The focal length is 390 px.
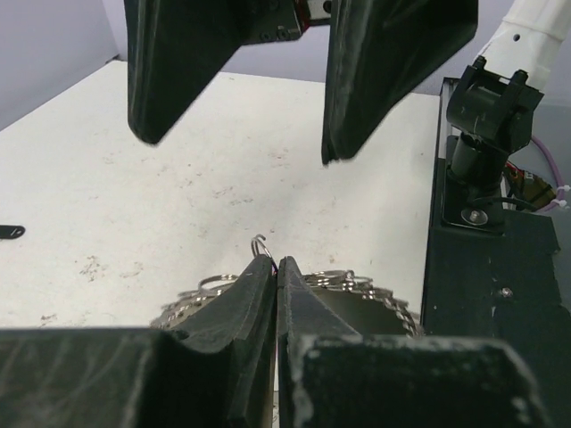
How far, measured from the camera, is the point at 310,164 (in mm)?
555

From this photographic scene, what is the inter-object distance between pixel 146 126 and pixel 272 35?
78mm

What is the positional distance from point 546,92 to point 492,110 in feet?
1.285

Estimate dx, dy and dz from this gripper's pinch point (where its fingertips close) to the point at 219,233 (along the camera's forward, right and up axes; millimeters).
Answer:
(311, -75, -4)

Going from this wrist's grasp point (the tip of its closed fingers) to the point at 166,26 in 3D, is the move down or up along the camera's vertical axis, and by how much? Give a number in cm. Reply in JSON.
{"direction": "up", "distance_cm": 9.1}

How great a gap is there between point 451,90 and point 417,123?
15.6 cm

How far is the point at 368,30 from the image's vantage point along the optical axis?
103 mm

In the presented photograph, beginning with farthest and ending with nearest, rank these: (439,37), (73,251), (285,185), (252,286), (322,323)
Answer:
(285,185) > (73,251) > (439,37) > (252,286) > (322,323)

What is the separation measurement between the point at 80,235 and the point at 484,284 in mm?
460

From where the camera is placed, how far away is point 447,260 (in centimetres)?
41.8

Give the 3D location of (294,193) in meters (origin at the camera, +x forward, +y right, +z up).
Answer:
(0.509, 0.013, 0.026)

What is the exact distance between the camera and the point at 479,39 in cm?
66.9

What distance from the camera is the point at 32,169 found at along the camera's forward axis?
0.567 meters

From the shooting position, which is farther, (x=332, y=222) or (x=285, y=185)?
(x=285, y=185)

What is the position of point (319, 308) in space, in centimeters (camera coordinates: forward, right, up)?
(9.2, 0.8, -2.2)

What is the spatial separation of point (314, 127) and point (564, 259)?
38.5 centimetres

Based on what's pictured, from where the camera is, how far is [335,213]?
47.8cm

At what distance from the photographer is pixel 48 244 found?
1.490ft

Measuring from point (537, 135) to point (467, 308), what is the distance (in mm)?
376

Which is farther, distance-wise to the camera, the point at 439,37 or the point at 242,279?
the point at 439,37

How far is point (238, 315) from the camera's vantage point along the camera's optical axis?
0.087 meters

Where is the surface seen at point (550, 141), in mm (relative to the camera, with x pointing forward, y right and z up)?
(581, 406, 111)

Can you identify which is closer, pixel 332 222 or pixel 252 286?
pixel 252 286

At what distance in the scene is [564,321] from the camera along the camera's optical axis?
35.9 centimetres

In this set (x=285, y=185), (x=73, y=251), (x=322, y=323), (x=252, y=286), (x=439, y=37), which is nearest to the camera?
(x=322, y=323)

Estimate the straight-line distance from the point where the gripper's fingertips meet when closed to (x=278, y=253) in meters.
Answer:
0.286

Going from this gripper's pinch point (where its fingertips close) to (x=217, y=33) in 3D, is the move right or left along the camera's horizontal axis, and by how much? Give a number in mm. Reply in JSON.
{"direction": "left", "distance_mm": 28}
